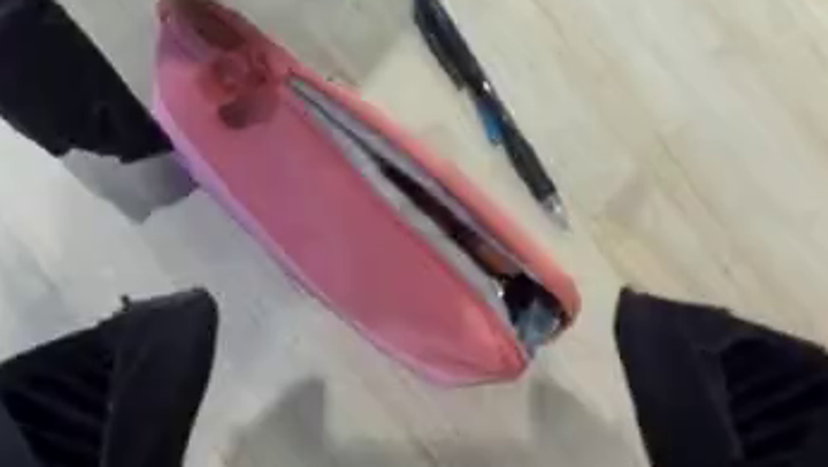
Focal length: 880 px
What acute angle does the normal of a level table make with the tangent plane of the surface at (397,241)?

Around 41°.

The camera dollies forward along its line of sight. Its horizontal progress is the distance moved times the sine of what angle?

Around 12°.

